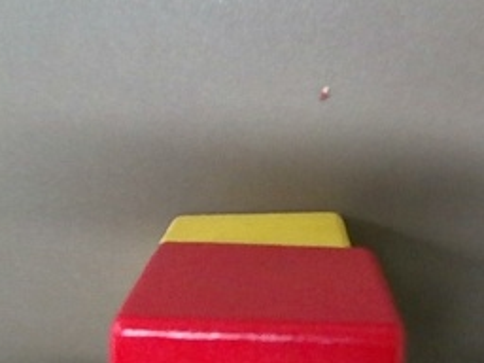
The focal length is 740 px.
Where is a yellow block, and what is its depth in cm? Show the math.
Pixel: (322, 227)
Endpoints: (169, 229), (345, 229)
Span in the image = 345 - 169 = 176 px
Actual span ≈ 4.9 cm
Distance from the camera = focal length * actual span / span in the image = 740 * 4.9 / 176 = 20.6 cm
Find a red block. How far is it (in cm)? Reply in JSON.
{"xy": [258, 354], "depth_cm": 12.6}
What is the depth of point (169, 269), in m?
0.150
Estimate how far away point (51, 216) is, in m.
0.214
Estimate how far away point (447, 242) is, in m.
0.221
